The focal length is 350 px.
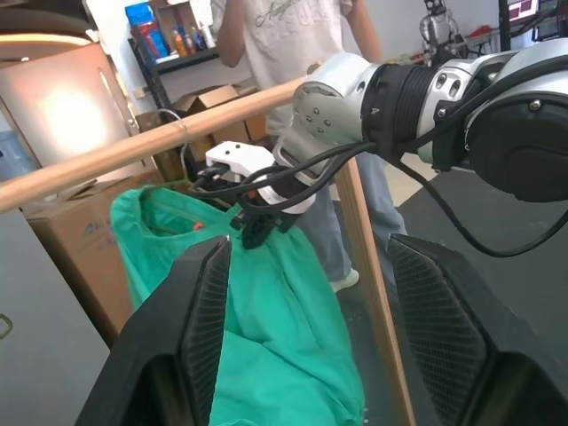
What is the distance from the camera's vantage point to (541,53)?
0.656 feet

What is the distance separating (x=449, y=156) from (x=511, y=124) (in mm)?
50

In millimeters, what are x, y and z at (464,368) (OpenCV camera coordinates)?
(35, 30, 67)

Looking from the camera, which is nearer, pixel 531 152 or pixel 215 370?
pixel 215 370

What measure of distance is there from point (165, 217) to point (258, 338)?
0.588 ft

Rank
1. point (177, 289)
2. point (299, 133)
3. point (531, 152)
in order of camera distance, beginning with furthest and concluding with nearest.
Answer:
1. point (299, 133)
2. point (531, 152)
3. point (177, 289)

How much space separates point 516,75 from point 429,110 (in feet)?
0.171

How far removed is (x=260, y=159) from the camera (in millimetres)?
347

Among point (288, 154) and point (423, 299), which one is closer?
point (423, 299)

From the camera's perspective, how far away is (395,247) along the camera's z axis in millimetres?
104

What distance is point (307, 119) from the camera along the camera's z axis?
0.955ft

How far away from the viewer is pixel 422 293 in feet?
0.280

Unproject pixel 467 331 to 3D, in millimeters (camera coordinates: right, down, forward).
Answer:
(35, 22, 66)

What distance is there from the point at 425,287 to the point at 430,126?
18.6cm

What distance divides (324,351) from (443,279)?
342 millimetres

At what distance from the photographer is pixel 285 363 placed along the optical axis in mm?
374

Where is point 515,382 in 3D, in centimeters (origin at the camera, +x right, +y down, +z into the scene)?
(4.1, 3.0, 6.1)

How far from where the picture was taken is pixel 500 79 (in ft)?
0.666

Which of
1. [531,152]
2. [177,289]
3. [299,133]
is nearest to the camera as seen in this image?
[177,289]

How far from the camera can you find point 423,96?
0.235m

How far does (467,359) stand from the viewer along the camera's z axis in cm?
6.6

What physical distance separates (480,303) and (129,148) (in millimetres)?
345
